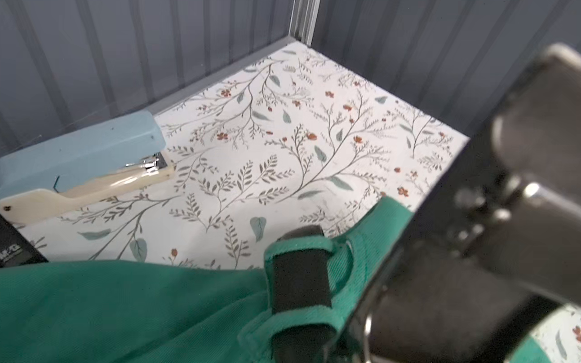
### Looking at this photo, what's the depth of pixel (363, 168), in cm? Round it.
43 cm

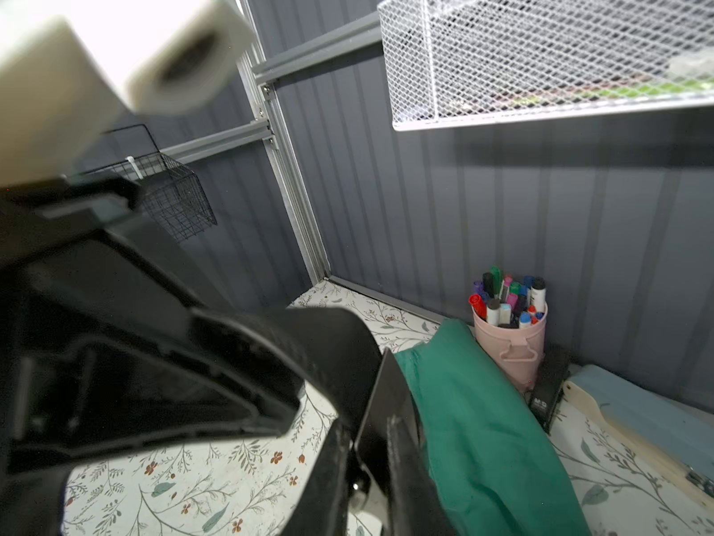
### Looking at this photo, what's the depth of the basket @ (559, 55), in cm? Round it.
21 cm

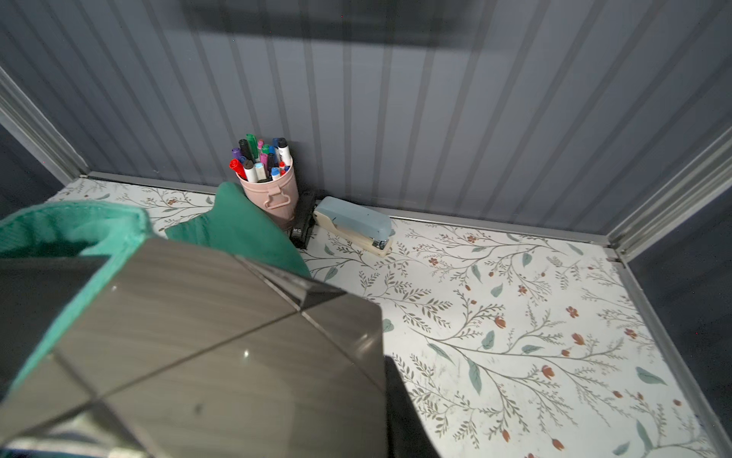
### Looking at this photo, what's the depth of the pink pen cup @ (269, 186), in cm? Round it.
41 cm

